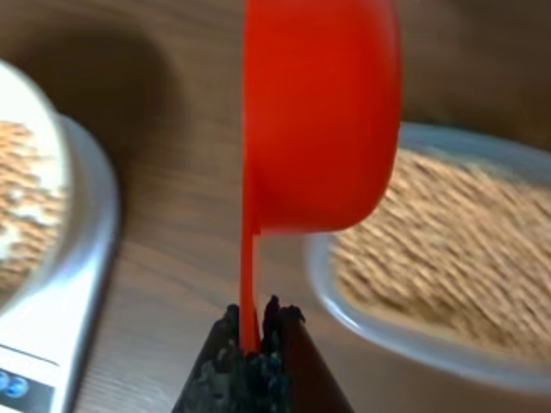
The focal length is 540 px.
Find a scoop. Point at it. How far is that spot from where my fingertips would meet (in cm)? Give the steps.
Where the fingertips would meet: at (241, 362), depth ≈ 9.5 cm
Scoop: at (322, 77), depth ≈ 9.1 cm
Forward = object depth - fingertip depth = 9.1 - 9.5 = -0.4 cm
Right of the fingertips ≈ 1.4 cm
Down from the fingertips ≈ -5.0 cm
Total distance = √(forward² + right² + down²) = √((-0.4)² + 1.4² + (-5.0)²) = 5.2 cm
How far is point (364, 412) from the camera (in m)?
0.34
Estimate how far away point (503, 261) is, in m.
0.29
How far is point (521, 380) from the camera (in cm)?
26.9
